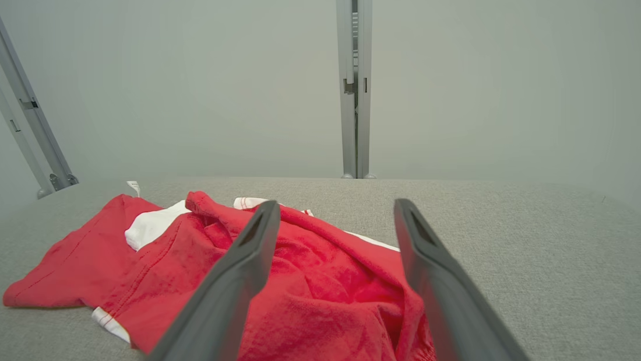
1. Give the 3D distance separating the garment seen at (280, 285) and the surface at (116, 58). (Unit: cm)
92.3
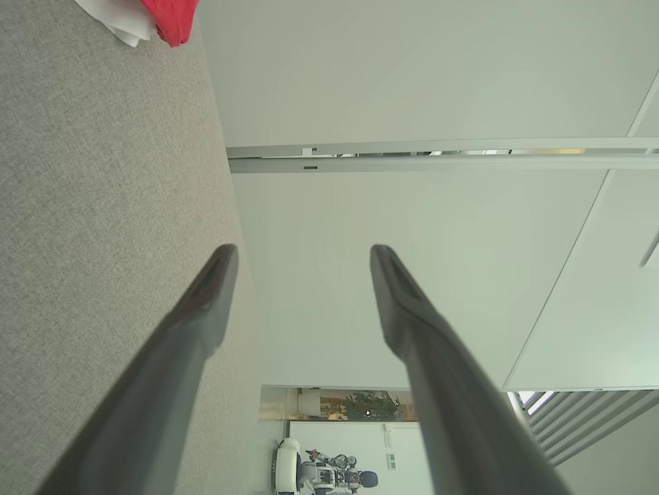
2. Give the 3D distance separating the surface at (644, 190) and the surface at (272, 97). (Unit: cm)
97.3
